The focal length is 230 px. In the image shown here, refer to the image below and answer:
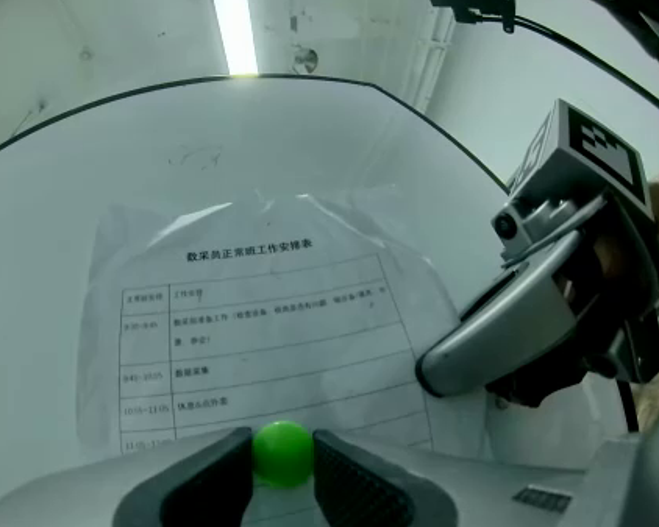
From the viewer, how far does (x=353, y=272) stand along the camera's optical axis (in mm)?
160

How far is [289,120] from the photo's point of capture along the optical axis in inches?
10.46

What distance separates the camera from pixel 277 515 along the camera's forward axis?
2.65 inches

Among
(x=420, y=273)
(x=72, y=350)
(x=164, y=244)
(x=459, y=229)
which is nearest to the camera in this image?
(x=72, y=350)

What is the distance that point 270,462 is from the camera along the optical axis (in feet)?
0.275

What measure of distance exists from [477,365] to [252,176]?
0.199 meters

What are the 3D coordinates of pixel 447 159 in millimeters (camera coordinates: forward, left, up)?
(338, -173, 155)

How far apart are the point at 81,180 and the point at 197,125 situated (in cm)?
12.9

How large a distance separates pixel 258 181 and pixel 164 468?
0.634 feet

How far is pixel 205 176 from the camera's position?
6.82 inches

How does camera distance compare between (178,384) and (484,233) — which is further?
(484,233)

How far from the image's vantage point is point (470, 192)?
0.989 ft

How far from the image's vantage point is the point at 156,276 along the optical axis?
0.114 metres

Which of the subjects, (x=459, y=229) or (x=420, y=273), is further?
(x=459, y=229)

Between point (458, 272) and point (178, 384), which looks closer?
point (178, 384)

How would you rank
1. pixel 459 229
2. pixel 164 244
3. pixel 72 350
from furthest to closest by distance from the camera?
1. pixel 459 229
2. pixel 164 244
3. pixel 72 350

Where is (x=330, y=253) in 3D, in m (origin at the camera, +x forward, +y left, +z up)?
(0.162, -0.001, 0.007)

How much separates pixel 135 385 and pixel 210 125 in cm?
25.6

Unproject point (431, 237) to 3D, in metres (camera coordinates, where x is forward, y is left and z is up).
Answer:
(0.211, -0.091, 0.024)

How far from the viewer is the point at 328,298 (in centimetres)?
14.2

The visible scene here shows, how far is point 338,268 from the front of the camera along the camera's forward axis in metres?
0.157

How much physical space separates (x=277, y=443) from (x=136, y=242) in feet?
0.483

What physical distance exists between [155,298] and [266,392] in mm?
81
